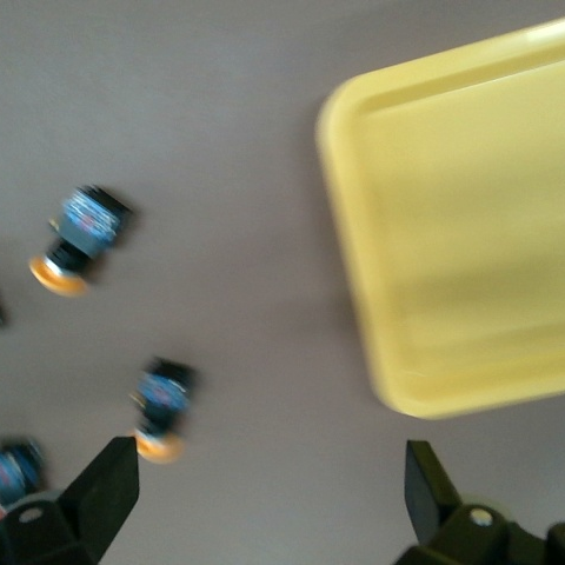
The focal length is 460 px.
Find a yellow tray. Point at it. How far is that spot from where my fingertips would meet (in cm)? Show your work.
Where the fingertips would meet: at (276, 450), depth: about 16.4 cm
Yellow tray: at (516, 212), depth: about 34.0 cm
Forward = object depth - fingertip depth = 34.0 - 16.4 = 17.6 cm
Right of the fingertips: about 16.8 cm
Down from the fingertips: about -11.4 cm
Distance = sqrt(forward^2 + right^2 + down^2) = sqrt(17.6^2 + 16.8^2 + (-11.4)^2) = 26.9 cm
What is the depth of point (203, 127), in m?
0.329
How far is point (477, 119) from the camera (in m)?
0.320
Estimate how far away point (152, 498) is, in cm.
43.8
